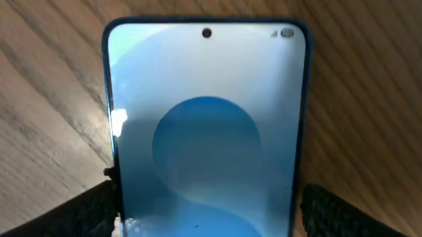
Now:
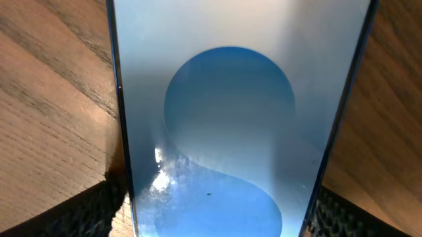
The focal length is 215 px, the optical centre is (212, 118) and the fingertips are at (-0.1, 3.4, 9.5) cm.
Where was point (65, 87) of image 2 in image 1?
[55, 118]
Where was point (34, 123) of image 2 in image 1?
[16, 146]
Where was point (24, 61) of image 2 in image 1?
[25, 92]
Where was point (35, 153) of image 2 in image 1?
[8, 173]
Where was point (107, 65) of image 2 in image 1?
[98, 105]
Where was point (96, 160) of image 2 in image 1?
[67, 187]
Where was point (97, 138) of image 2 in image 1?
[74, 166]
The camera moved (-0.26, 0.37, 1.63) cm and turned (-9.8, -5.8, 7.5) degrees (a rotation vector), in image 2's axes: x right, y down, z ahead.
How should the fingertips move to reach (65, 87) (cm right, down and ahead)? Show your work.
Same point in image 1: (55, 118)
Lens distortion: small
Corrected for the turn = (55, 118) rotated by (9.8, 5.8, -7.5) degrees = (84, 100)
Shift in x = 84 - 65 = 19 px
Pixels from centre = 84 - 212 = -128 px
Depth = (focal length · move right - pixels from centre · move ahead) / shift = (215 · (-0.26) - (-128) · 1.63) / 19 = (-55.9 - (-208.64)) / 19 = 152.74 / 19 = 8.0 cm
Right of the camera = (x - centre x) · depth / focal length = (65 - 212) · 8.0 / 215 = -5.5 cm
Down from the camera = (y - centre y) · depth / focal length = (87 - 118) · 8.0 / 215 = -1.2 cm
Offset = (right, down, depth) - fingertips = (-5.5, -1.2, 8.0) - (-0.1, 3.4, 9.5) = (-5.4, -4.6, -1.5) cm
Between the fingers? no
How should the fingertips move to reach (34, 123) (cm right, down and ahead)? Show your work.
Same point in image 1: (16, 146)
Lens distortion: small
Corrected for the turn = (16, 146) rotated by (9.8, 5.8, -7.5) degrees = (58, 130)
Shift in x = 58 - 34 = 24 px
Pixels from centre = 58 - 212 = -154 px
Depth = (focal length · move right - pixels from centre · move ahead) / shift = (215 · (-0.26) - (-154) · 1.63) / 24 = (-55.9 - (-251.02)) / 24 = 195.12 / 24 = 8.1 cm
Right of the camera = (x - centre x) · depth / focal length = (34 - 212) · 8.1 / 215 = -6.7 cm
Down from the camera = (y - centre y) · depth / focal length = (123 - 118) · 8.1 / 215 = 0.2 cm
Offset = (right, down, depth) - fingertips = (-6.7, 0.2, 8.1) - (-0.1, 3.4, 9.5) = (-6.6, -3.2, -1.4) cm
Between the fingers? no
